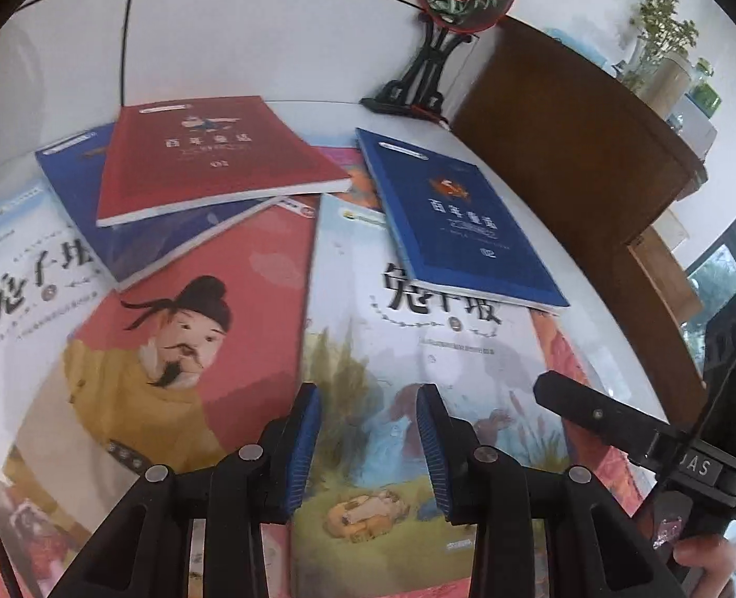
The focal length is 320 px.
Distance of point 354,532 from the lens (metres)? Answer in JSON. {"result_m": 0.102}
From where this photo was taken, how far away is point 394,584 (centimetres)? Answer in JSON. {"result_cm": 9.3}
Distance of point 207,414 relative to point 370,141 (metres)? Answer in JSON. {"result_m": 0.288}
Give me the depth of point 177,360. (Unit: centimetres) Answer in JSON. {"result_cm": 11.2}
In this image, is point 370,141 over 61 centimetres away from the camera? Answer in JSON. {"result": false}
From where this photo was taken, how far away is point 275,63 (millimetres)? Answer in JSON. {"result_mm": 287}
